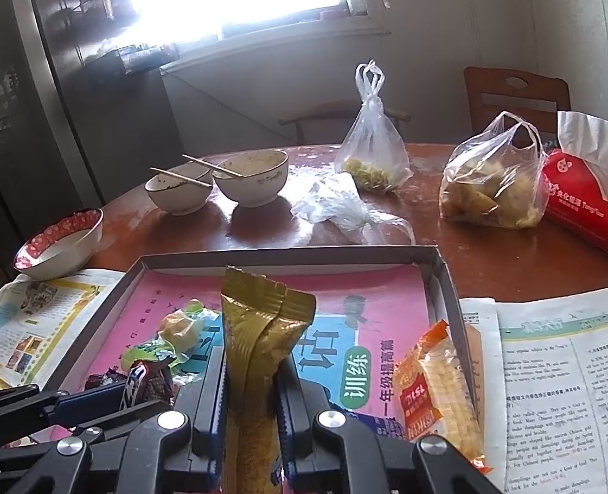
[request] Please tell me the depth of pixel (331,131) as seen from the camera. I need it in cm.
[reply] 122.5 cm.
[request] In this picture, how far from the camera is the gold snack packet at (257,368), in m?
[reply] 0.099 m.
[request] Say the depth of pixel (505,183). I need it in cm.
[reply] 33.1 cm.
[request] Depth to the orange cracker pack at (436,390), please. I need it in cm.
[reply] 15.8 cm.
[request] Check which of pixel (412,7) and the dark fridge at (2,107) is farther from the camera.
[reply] Pixel (412,7).
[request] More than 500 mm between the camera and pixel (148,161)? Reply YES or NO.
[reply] YES.
